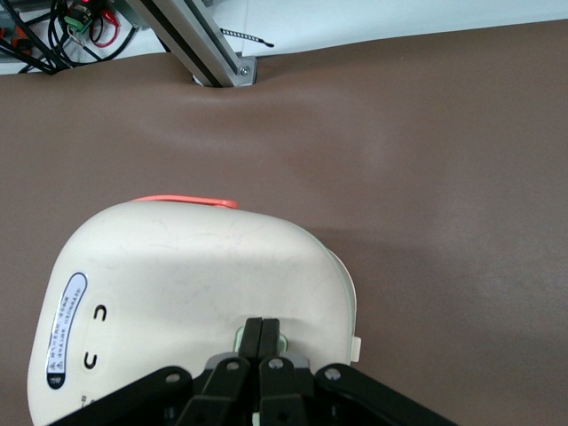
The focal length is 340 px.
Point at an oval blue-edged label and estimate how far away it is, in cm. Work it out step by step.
Pixel: (65, 331)
Endpoints: (50, 387), (77, 273)
Size in the image = sqrt((77 - 50)^2 + (387 - 273)^2) = 117 px
Actual size: about 5.9 cm
Distance from the camera = focal length * actual size / size in the image = 340 * 5.9 / 117 = 17.1 cm
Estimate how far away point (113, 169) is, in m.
0.437
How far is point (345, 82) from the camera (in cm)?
37.8
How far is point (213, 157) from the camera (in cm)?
40.2
